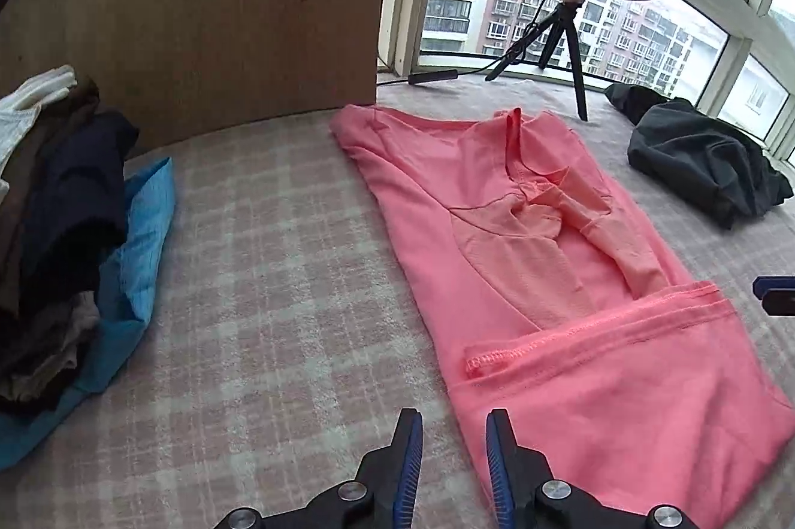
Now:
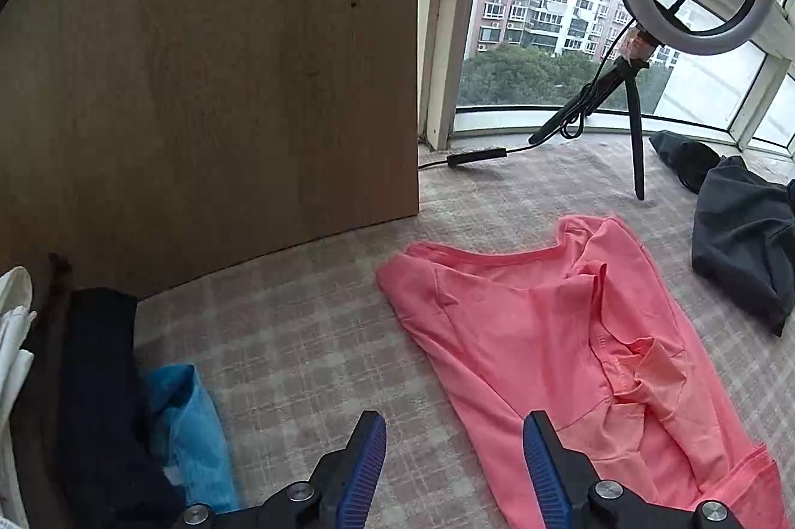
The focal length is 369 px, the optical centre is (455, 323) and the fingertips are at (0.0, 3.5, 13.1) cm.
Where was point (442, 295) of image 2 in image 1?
[377, 122]
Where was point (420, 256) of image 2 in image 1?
[366, 108]
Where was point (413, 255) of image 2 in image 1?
[363, 113]
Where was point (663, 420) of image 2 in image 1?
[584, 229]
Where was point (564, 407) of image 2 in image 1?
[473, 196]
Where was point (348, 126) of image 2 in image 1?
[325, 29]
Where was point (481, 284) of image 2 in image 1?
[418, 133]
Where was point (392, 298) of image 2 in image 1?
[339, 130]
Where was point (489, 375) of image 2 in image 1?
[409, 170]
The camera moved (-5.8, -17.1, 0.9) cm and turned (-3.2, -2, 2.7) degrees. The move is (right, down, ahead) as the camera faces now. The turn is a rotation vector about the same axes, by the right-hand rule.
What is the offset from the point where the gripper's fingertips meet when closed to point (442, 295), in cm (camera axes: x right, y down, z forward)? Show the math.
Same point in image 1: (377, 122)
Lens distortion: too large to triangulate
Estimated depth ≈ 27.8 cm
Right of the camera = (x − centre x) × depth / focal length = (442 − 455) × 27.8 / 369 = -1.0 cm
Down from the camera = (y − centre y) × depth / focal length = (295 − 323) × 27.8 / 369 = -2.1 cm
Offset = (right, down, depth) − fingertips = (-1.0, -2.1, 27.8) − (0.0, 3.5, 13.1) = (-1.0, -5.6, 14.7) cm
Between the fingers? no
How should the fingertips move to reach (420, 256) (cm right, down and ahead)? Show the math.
Same point in image 1: (366, 108)
Lens distortion: too large to triangulate
Estimated depth ≈ 30.9 cm
Right of the camera = (x − centre x) × depth / focal length = (420 − 455) × 30.9 / 369 = -2.9 cm
Down from the camera = (y − centre y) × depth / focal length = (256 − 323) × 30.9 / 369 = -5.6 cm
Offset = (right, down, depth) − fingertips = (-2.9, -5.6, 30.9) − (0.0, 3.5, 13.1) = (-2.9, -9.1, 17.8) cm
Between the fingers? no
